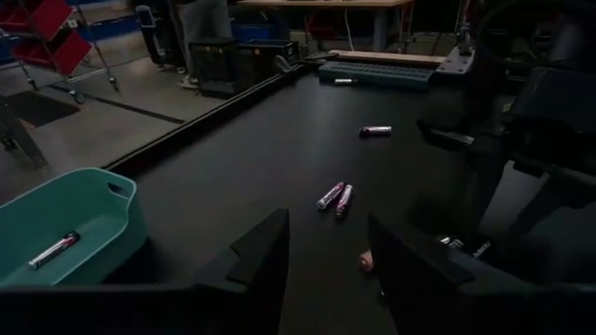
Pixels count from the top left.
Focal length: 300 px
Which object has the larger distance to the gripper's fingertips, the black-and-copper Duracell battery located at (331, 195) or the copper-ended battery located at (365, 266)?
(A) the black-and-copper Duracell battery
(B) the copper-ended battery
(A)
left or right: which way does the teal bin located at (86, 203) go to reach the black-and-copper Duracell battery located at (331, 195)?
(A) right
(B) left
(A)
Vertically in the frame, which direction is the teal bin located at (86, 203) from the copper-ended battery located at (365, 266): down or up?
(A) up
(B) down
(A)
